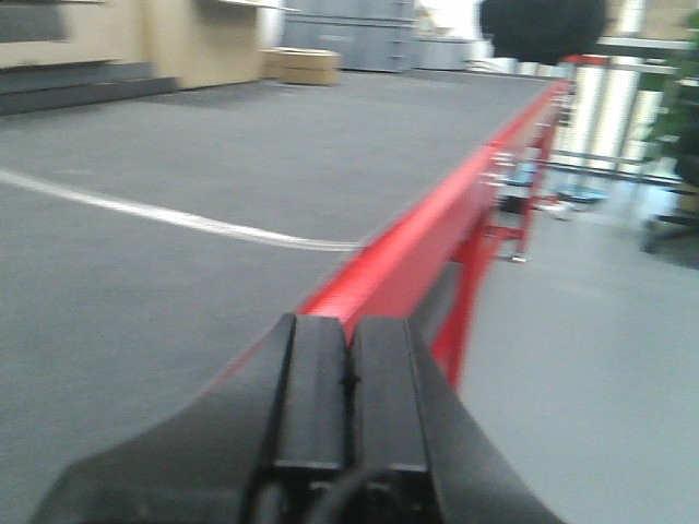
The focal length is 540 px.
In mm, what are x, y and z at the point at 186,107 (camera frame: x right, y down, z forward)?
(-334, -275, 1160)

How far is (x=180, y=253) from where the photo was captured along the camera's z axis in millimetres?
481

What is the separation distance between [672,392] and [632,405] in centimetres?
19.1

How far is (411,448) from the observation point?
0.253 feet

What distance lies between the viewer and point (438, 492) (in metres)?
0.07

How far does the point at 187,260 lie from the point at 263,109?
2.574ft

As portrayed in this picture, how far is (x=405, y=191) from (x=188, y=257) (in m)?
0.32

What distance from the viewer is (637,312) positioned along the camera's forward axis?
239.8 centimetres

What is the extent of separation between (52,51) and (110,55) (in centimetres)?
18.1

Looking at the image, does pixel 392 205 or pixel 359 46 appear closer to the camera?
pixel 392 205

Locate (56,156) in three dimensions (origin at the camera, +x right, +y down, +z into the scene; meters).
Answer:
(-0.402, -0.110, 0.760)

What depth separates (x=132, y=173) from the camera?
2.354ft

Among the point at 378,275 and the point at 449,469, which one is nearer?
the point at 449,469

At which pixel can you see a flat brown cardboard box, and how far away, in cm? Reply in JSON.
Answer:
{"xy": [300, 67], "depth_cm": 183.1}

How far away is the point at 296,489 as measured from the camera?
0.08m

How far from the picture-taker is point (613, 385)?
1915 mm

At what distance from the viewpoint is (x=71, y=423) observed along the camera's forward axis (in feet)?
0.92

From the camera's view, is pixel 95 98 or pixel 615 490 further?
pixel 615 490
